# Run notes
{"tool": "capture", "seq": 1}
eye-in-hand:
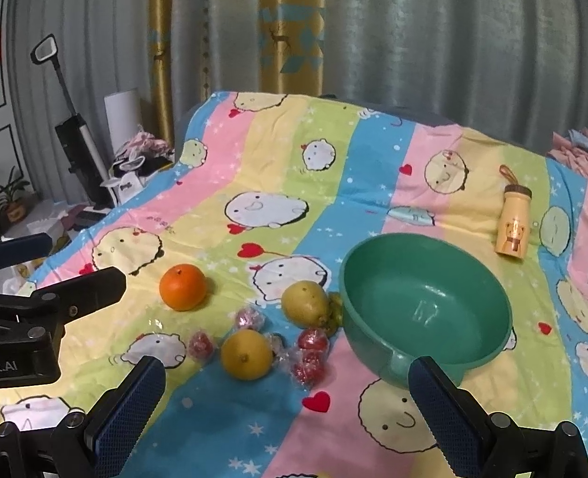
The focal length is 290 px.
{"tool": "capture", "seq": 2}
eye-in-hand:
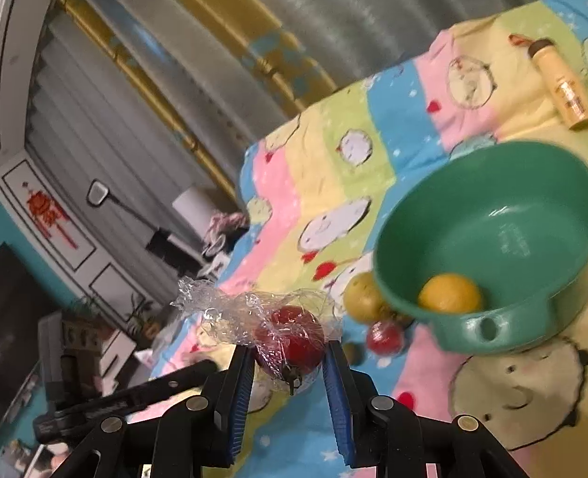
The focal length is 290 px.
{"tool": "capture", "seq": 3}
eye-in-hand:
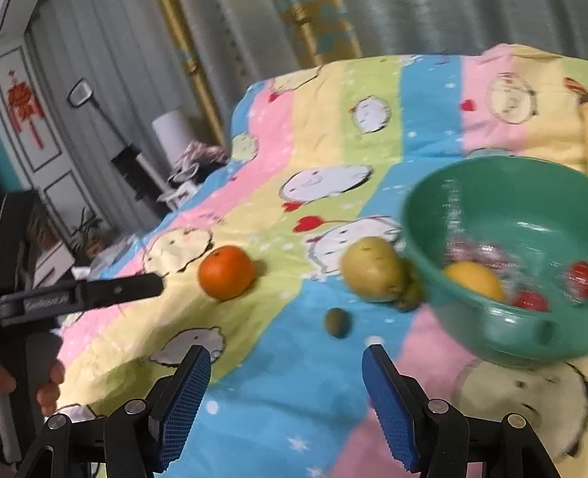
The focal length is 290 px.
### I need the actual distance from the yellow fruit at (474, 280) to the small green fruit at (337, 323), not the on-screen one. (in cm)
11.0

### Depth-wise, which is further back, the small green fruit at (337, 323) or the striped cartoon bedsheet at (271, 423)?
small green fruit

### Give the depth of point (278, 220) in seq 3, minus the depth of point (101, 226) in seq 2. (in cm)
-161.5

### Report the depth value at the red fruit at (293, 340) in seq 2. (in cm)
10.3

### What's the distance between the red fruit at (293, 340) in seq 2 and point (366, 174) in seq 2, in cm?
54.1

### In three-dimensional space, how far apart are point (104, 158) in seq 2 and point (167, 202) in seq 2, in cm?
59.1

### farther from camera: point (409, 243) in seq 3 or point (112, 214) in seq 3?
point (112, 214) in seq 3

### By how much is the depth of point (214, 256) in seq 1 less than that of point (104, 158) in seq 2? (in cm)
111.8

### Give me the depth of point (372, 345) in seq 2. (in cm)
23.5

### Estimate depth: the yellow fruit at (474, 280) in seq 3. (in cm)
16.2

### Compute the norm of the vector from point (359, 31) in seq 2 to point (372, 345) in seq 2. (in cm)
95.2

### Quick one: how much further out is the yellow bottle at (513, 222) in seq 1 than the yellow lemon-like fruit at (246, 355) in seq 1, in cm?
18.2

